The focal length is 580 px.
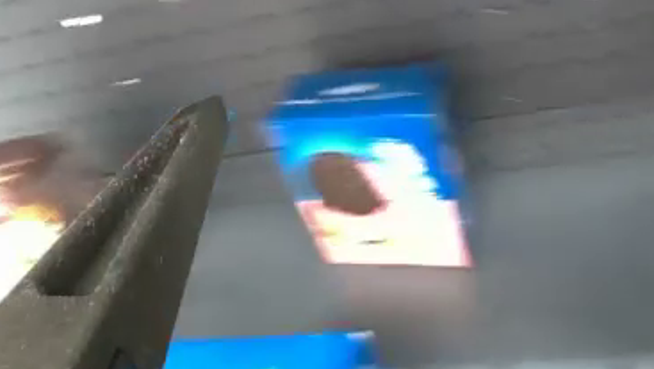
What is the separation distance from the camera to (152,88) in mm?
435

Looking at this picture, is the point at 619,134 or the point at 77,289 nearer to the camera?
the point at 77,289

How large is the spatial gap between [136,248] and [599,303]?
32.6 cm

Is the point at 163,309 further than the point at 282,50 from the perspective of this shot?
No

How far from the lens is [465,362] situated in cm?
34.9

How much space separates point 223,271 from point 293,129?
0.558 feet

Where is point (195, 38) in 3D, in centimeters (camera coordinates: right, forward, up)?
(-8.6, 39.9, 9.7)

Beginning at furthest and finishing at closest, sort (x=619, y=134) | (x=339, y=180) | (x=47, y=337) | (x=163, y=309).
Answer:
1. (x=619, y=134)
2. (x=339, y=180)
3. (x=163, y=309)
4. (x=47, y=337)

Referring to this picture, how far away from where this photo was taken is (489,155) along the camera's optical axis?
0.439m

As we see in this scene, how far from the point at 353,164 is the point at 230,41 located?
127 mm

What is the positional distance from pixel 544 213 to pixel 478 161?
68 millimetres

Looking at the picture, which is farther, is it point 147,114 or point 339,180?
point 147,114

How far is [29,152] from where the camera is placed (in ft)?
1.253

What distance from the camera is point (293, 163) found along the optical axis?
356 mm

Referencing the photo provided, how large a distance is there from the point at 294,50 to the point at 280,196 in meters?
0.142

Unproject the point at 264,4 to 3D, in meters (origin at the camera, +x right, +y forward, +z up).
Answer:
(-0.038, 0.373, 0.114)

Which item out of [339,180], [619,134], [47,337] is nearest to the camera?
[47,337]

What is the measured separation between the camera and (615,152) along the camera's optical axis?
41.8cm

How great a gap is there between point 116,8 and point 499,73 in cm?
25.5

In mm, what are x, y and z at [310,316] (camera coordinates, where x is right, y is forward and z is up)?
(-9, 409, -89)

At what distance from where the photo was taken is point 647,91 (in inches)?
14.86

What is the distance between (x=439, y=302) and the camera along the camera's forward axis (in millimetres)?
383

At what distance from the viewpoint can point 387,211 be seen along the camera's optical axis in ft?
1.205
